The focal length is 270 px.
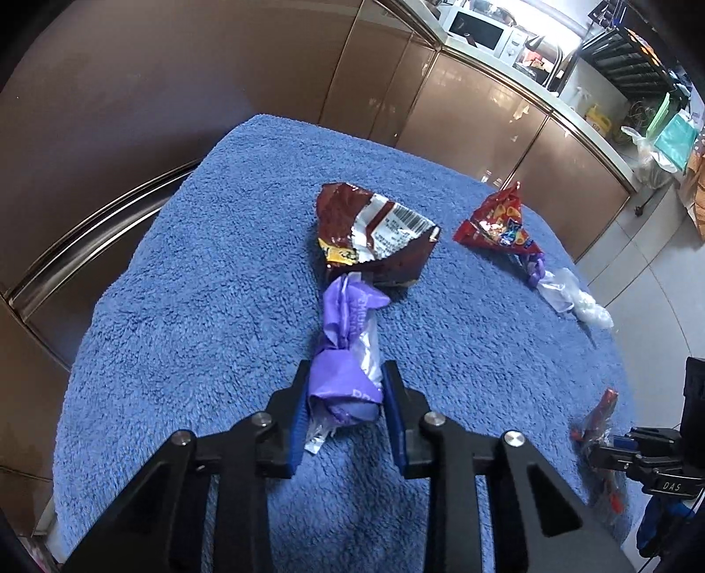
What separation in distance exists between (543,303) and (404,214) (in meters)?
0.193

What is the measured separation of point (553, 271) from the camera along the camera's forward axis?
1.001ft

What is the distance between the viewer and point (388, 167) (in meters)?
0.307

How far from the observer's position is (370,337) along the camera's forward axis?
119mm

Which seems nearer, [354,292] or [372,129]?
[354,292]

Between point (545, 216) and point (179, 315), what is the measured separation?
114.2cm

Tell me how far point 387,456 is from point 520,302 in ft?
0.660

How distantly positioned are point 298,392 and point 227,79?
1.130 ft

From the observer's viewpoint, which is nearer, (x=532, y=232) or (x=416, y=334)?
(x=416, y=334)

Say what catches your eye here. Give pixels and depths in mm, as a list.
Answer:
- purple wrapper (348, 353): 110 mm
- blue towel (198, 309): 130 mm

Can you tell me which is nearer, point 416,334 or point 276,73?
point 416,334

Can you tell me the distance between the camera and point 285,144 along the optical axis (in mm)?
275

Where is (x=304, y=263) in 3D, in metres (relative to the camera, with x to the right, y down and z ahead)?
(-0.029, -0.021, 0.172)

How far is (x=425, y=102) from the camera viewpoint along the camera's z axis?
0.784 metres

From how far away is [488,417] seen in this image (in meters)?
0.143

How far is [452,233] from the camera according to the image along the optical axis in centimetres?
25.8

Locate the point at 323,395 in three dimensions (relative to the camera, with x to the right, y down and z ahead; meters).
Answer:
(-0.009, 0.036, 0.094)

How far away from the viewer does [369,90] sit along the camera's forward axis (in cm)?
51.0
